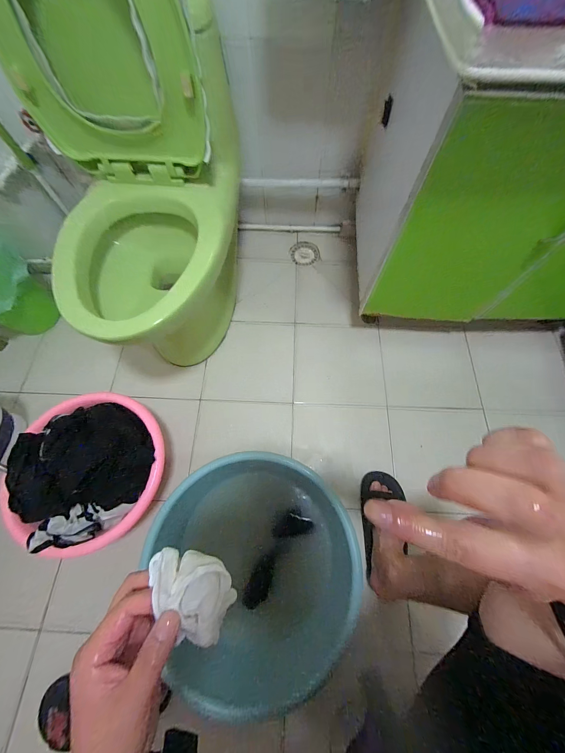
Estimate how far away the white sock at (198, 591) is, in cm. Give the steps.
Opposite edges: (195, 550), (195, 645)
Physical span ~ 8.5 cm
Span in pixels = 645 - 550 = 95 px
Focal length ~ 270 px
Depth = focal length * physical span / span in pixels = 270 * 8.5 / 95 = 24.2 cm
